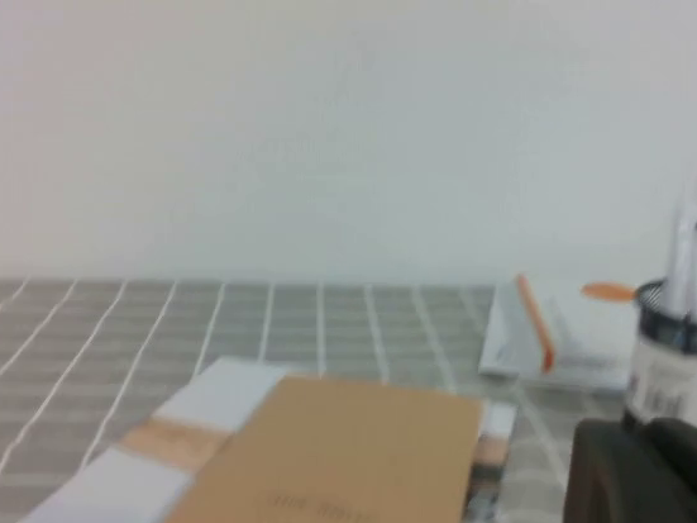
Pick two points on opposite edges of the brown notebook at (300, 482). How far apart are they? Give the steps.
Real span ≈ 14.4 cm
Endpoints: (206, 464), (461, 513)
Apparent span = √((461 − 206)² + (513 − 464)²) = 260 px
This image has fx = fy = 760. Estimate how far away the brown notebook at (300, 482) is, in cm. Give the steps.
Depth = focal length × real span ÷ apparent span = 760 × 14.4 ÷ 260 = 42.1 cm
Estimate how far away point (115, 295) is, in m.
0.740
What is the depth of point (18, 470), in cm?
46.0
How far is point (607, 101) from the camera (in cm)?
71.7
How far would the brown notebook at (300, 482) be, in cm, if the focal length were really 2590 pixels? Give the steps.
Depth = focal length × real span ÷ apparent span = 2590 × 14.4 ÷ 260 = 143.4 cm
